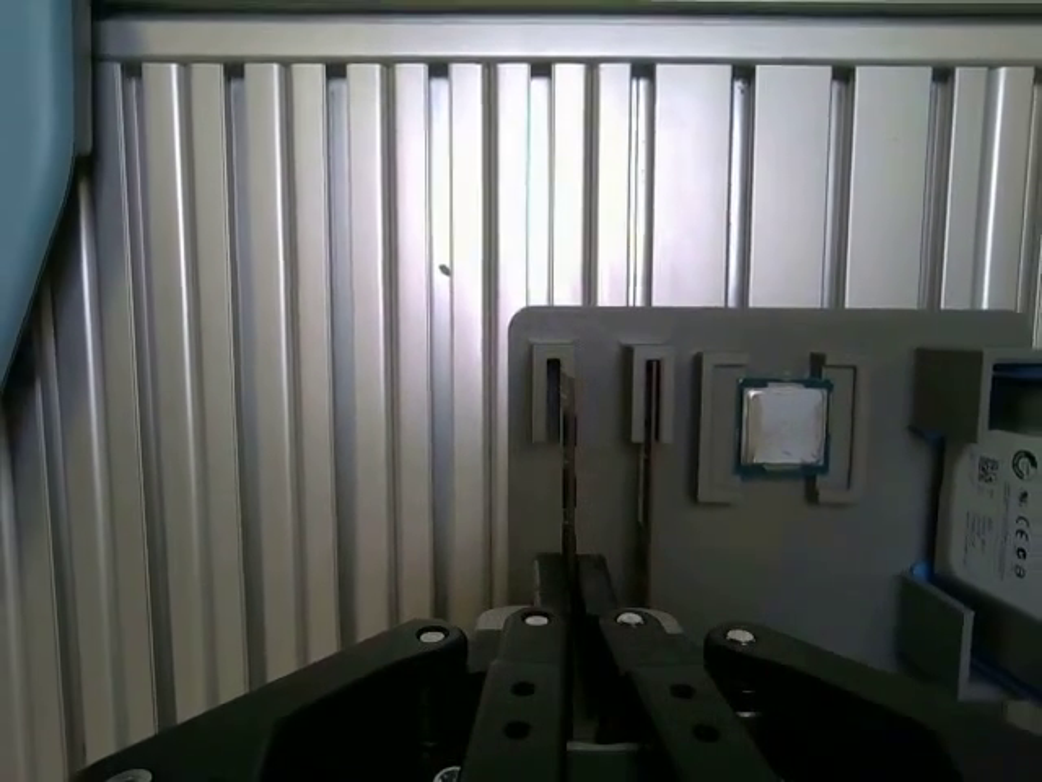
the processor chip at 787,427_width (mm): 35
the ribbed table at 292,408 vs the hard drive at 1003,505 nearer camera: hard drive
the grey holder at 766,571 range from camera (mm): 257
